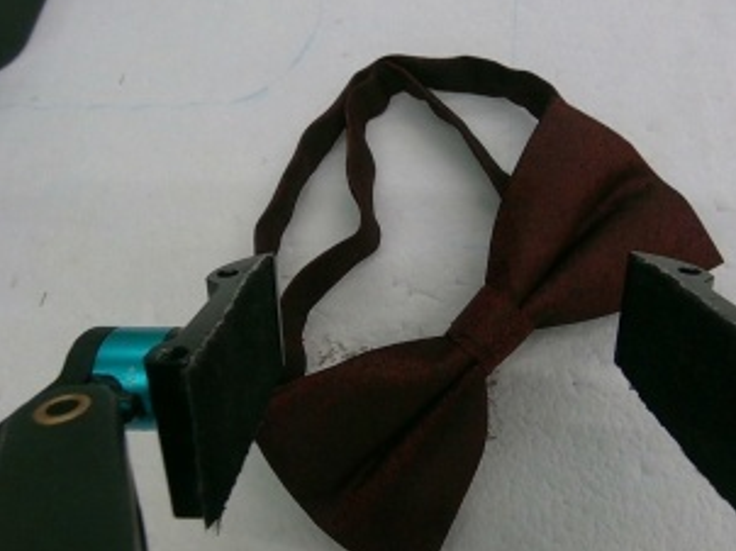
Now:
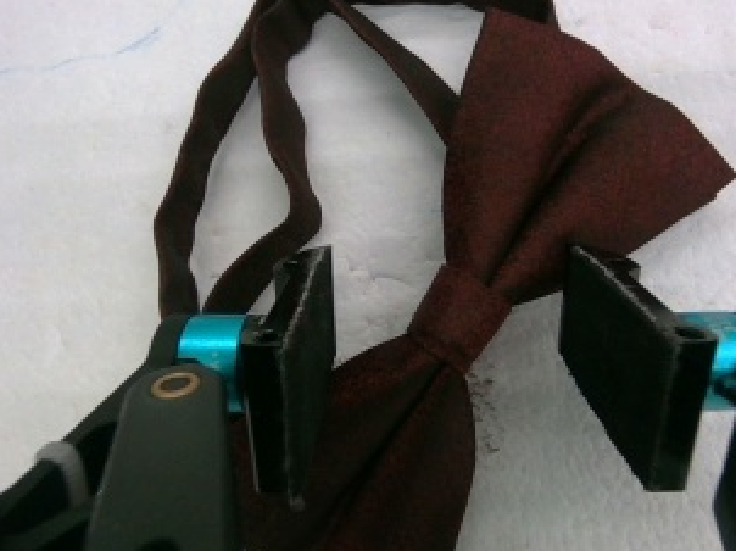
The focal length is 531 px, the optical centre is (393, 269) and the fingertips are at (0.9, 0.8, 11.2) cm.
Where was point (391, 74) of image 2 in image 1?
[454, 139]
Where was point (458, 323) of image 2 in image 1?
[492, 333]
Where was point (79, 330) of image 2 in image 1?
[169, 307]
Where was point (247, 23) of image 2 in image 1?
[344, 91]
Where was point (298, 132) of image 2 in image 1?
[370, 175]
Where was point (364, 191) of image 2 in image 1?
[413, 225]
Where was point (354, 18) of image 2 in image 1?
[431, 97]
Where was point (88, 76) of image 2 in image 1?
[208, 117]
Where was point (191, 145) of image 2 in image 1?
[290, 176]
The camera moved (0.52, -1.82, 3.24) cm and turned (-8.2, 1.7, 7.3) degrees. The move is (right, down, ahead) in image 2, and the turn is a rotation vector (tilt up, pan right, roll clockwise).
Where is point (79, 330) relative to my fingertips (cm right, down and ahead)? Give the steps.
In image 1: (169, 307)
Lens distortion: small
With the camera's turn undone = (169, 307) rotated by (8.2, -1.7, -7.3) degrees = (153, 261)
Parallax in x = 153 - 79 = 74 px
Pixels from centre = 153 - 393 = -240 px
Depth = (focal length × move right - pixels from centre × move ahead) / parallax = (531 × 0.52 - (-240) × 3.24) / 74 = (276.12 - (-777.6)) / 74 = 1053.72 / 74 = 14.2 cm
Right of the camera = (x - centre x) × depth / focal length = (79 - 393) × 14.2 / 531 = -8.4 cm
Down from the camera = (y - centre y) × depth / focal length = (330 - 269) × 14.2 / 531 = 1.6 cm
From the fingertips = (right, down, depth) - fingertips = (-8.4, 1.6, 14.2) - (0.9, 0.8, 11.2) = (-9.3, 0.8, 3.0) cm
Between the fingers? no
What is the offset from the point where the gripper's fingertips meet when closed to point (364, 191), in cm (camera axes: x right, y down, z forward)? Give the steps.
In image 1: (413, 225)
Lens distortion: small
With the camera's turn undone = (413, 225) rotated by (8.2, -1.7, -7.3) degrees = (387, 146)
Parallax in y = 146 - 191 = -45 px
Pixels from centre = 146 - 269 = -123 px
Depth = (focal length × move down - pixels from centre × move ahead) / parallax = (531 × (-1.82) - (-123) × 3.24) / (-45) = (-966.42 - (-398.52)) / (-45) = -567.9 / (-45) = 12.6 cm
Right of the camera = (x - centre x) × depth / focal length = (364 - 393) × 12.6 / 531 = -0.7 cm
Down from the camera = (y - centre y) × depth / focal length = (191 - 269) × 12.6 / 531 = -1.9 cm
From the fingertips = (right, down, depth) - fingertips = (-0.7, -1.9, 12.6) - (0.9, 0.8, 11.2) = (-1.6, -2.7, 1.4) cm
Between the fingers? no
